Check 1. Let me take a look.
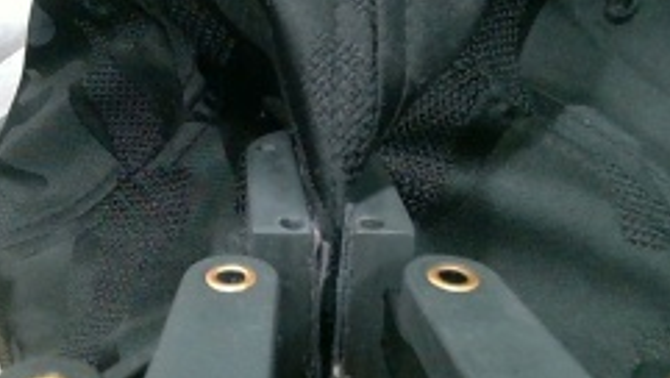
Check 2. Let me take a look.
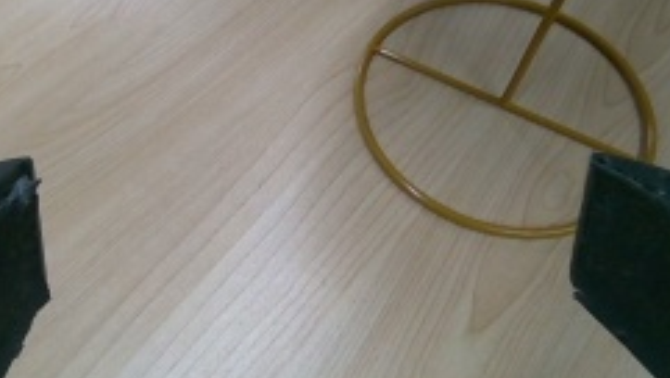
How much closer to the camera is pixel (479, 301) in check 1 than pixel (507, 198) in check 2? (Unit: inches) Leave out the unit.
9.6
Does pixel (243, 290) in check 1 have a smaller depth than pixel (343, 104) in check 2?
yes
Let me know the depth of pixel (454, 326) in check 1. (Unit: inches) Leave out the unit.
2.7
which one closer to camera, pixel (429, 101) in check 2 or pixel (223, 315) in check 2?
pixel (223, 315) in check 2
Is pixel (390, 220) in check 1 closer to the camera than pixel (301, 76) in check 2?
yes
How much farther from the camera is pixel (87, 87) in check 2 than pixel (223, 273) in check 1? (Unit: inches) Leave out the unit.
9.9
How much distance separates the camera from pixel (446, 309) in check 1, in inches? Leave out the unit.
2.8
